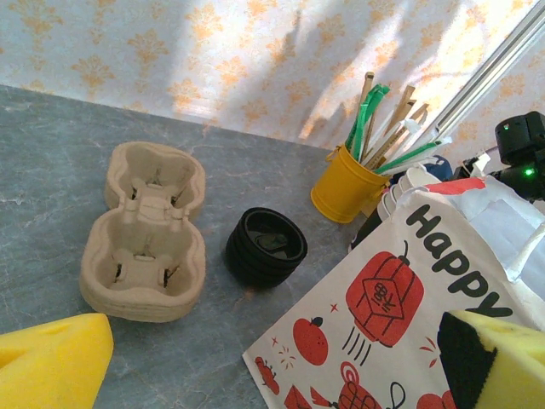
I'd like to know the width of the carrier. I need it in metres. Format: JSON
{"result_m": 0.102}
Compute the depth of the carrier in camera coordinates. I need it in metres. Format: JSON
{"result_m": 0.334}
